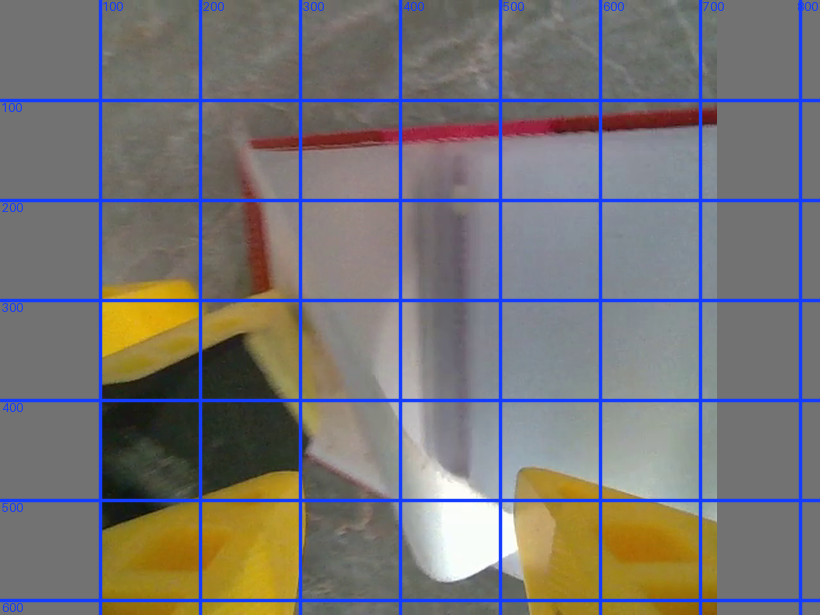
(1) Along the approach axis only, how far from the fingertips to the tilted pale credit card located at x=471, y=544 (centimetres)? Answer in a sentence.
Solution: The axial distance from the jaws to the tilted pale credit card located at x=471, y=544 is 2.0 centimetres.
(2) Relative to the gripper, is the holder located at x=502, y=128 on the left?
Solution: nope
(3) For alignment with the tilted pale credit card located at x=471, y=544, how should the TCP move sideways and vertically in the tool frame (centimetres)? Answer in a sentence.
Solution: Lining the jaws up with the tilted pale credit card located at x=471, y=544 requires a translation of 1.7 centimetres right and 4.0 centimetres down.
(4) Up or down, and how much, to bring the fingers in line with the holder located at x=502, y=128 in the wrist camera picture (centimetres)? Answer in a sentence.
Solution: Measured in the wrist cam image, the holder located at x=502, y=128's vertical distance from the end effector's aim line is 6.0 centimetres up.
